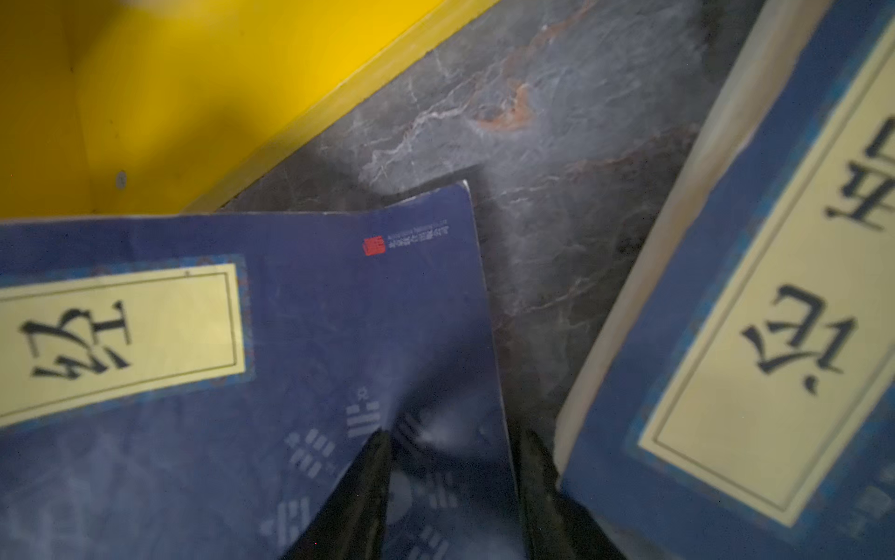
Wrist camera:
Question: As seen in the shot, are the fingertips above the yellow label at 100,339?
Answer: No

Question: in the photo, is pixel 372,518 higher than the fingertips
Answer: No

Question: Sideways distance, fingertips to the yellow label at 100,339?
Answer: Left by 7.9 centimetres

